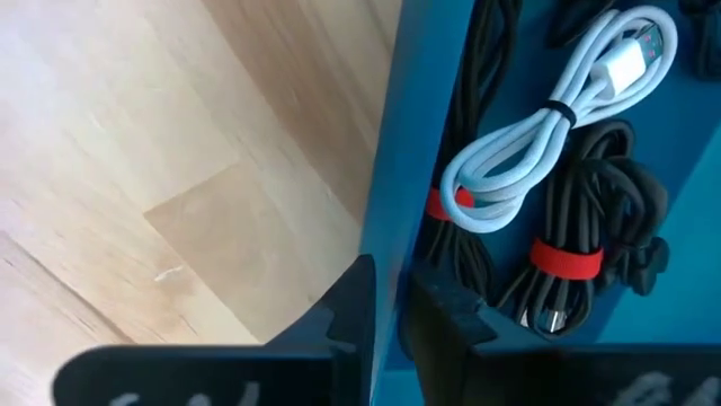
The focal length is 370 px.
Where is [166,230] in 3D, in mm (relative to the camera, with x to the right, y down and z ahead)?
(-83, 11, 156)

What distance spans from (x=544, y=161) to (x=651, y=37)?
69 mm

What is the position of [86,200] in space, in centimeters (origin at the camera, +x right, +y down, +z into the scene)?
(-10.9, -0.2, 14.5)

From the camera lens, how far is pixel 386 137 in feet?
0.469

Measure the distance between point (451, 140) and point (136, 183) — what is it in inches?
4.99

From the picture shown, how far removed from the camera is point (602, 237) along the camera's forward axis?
16.5cm

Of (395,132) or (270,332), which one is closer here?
(395,132)

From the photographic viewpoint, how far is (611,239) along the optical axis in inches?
6.41

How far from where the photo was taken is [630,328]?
23.6 centimetres

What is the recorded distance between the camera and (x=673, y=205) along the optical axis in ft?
0.645

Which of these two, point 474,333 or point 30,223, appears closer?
point 474,333

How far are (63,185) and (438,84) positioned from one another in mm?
146

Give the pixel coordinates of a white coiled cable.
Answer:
(540, 147)

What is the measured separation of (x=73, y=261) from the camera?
0.508 feet

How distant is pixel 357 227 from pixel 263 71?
0.259 feet

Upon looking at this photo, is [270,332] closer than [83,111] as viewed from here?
No

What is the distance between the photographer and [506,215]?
0.121 m

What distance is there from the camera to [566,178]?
155 mm
